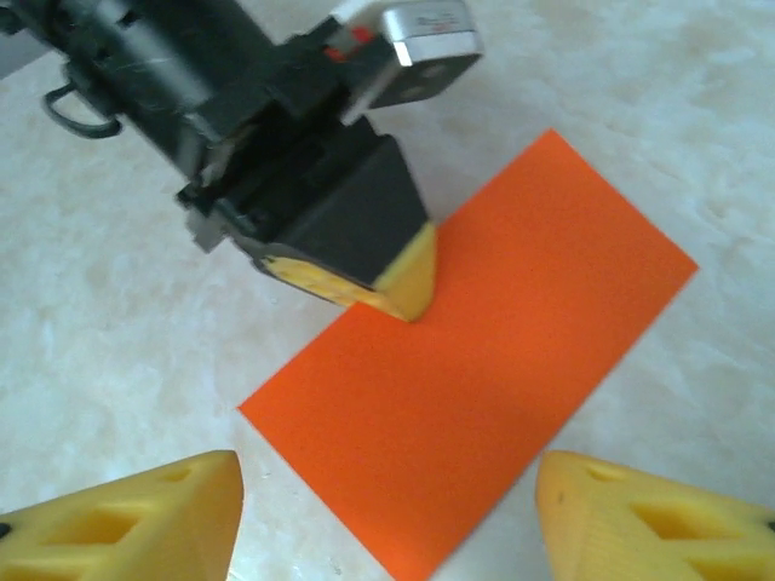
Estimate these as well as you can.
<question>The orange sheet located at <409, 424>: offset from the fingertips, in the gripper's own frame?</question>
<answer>Right: 0.8 cm, down: 5.3 cm, forward: 7.6 cm.</answer>
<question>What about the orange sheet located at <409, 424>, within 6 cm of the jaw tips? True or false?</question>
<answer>False.</answer>
